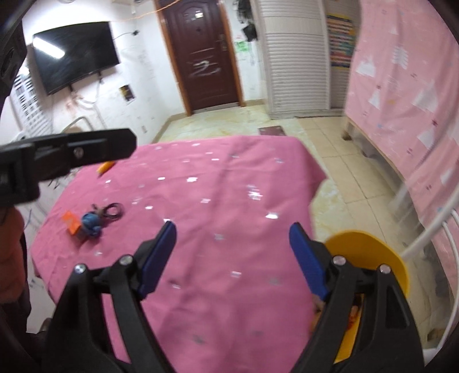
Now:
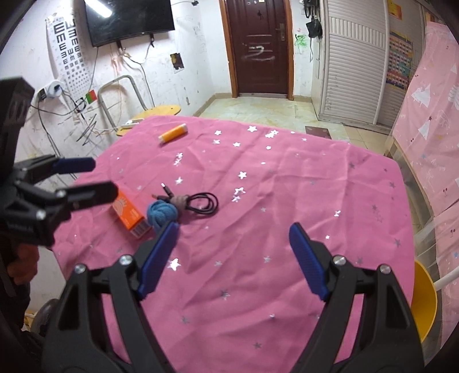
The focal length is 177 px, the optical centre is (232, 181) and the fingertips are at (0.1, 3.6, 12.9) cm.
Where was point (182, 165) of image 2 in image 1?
[109, 188]
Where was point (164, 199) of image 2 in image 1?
[92, 212]
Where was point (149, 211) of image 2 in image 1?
[81, 220]
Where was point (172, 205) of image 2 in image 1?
[95, 214]
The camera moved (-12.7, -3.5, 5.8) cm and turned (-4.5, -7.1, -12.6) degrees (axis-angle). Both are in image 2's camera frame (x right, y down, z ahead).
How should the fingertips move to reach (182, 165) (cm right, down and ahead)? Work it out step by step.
Same point in image 1: (109, 188)
Lens distortion: too large to triangulate
Depth by eye ≈ 25.2 cm
Right of the camera ≈ -7.3 cm
Down from the camera ≈ -2.2 cm
Offset = (right, down, depth) - fingertips = (-7.3, -2.2, 25.2) - (0.1, 3.6, 12.9) = (-7.4, -5.8, 12.3) cm
Would the fingertips close on that exact spot? no
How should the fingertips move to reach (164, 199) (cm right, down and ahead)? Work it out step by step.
Same point in image 1: (92, 212)
Lens distortion: too large to triangulate
Depth by eye ≈ 18.7 cm
Right of the camera ≈ -7.6 cm
Down from the camera ≈ 2.1 cm
Offset = (right, down, depth) - fingertips = (-7.6, 2.1, 18.7) - (0.1, 3.6, 12.9) = (-7.7, -1.5, 5.8) cm
Would the fingertips close on that exact spot? no
